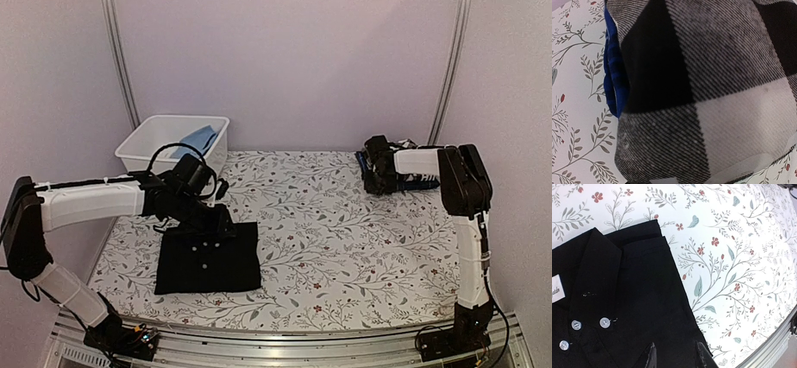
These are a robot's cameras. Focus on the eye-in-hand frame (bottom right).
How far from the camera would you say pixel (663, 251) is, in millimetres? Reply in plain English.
In camera coordinates, pixel (663, 251) has a depth of 169 millimetres.
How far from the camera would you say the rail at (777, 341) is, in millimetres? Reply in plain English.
In camera coordinates, the rail at (777, 341) has a depth of 341 millimetres.
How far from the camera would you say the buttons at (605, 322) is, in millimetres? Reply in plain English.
In camera coordinates, the buttons at (605, 322) has a depth of 137 millimetres.
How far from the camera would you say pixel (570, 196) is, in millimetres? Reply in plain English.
In camera coordinates, pixel (570, 196) has a depth of 143 millimetres.
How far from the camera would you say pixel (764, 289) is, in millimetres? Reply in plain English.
In camera coordinates, pixel (764, 289) has a depth of 294 millimetres.
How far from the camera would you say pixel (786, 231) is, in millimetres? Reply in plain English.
In camera coordinates, pixel (786, 231) has a depth of 364 millimetres.
